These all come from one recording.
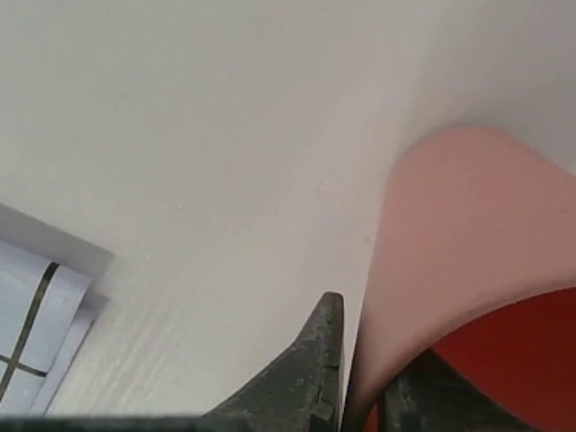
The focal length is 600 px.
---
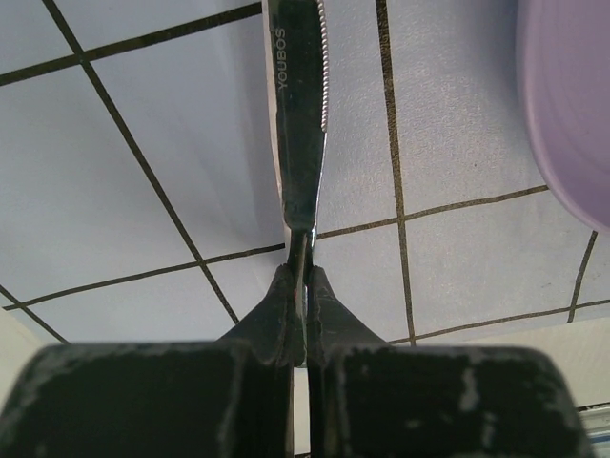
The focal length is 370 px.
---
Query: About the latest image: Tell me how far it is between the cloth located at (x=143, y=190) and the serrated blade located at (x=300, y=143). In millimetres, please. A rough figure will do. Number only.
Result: 62
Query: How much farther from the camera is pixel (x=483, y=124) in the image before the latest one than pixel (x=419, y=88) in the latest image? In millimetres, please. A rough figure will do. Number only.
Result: 95
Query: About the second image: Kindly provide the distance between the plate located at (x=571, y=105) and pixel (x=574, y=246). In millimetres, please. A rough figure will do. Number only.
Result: 79
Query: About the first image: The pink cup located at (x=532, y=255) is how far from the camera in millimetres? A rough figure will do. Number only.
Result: 95
